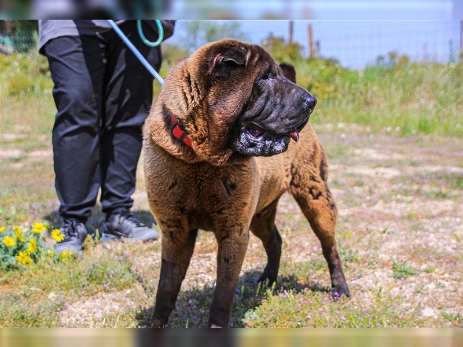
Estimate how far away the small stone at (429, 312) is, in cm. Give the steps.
Edges: (421, 312), (436, 312)
Actual size ≈ 9.0 cm
Size in the image = 436 - 421 = 15 px
Focal length ≈ 490 px
Depth = focal length × actual size / size in the image = 490 × 9.0 / 15 = 294.0 cm
